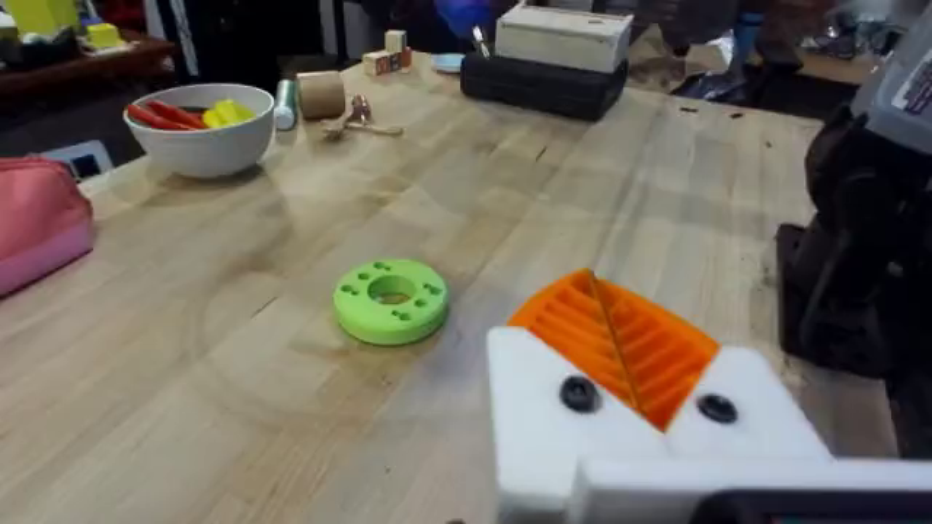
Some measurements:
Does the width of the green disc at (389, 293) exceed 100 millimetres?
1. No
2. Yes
1. No
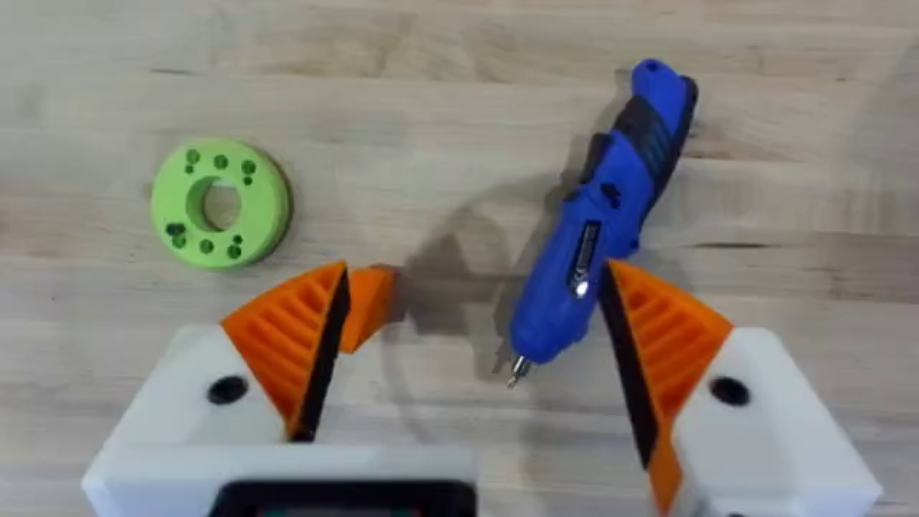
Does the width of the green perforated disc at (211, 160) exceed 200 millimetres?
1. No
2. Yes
1. No
